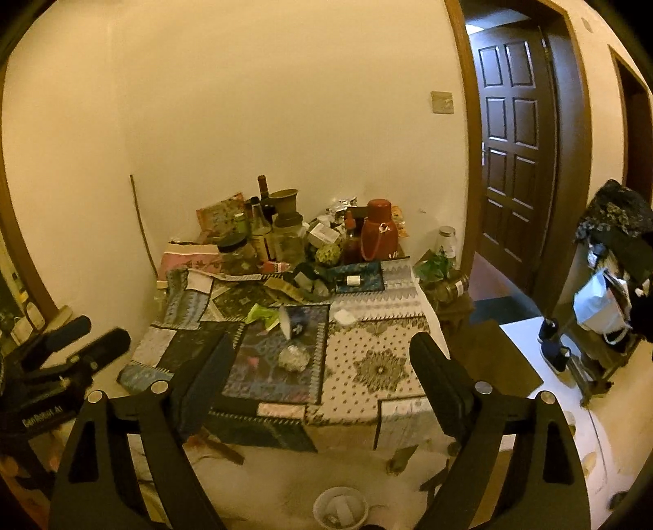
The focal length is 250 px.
**How long would a straight line from the dark door at (514, 135) to the point at (292, 322) be (cm)?**
177.0 cm

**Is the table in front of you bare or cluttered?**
Cluttered

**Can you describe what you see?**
A table with a patterned cloth stands against a cream wall, crowded with bottles and other items at the back, with a doorway to the right, a pile of bags and clothes beyond it, and black gripper parts in the foreground.

**what is distance of the green wrapper at (261, 315) to the camera
Measure in cm.**
57.8 cm

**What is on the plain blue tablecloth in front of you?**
The tablecloth isn't plain blue; it's a multicoloured patchwork pattern.

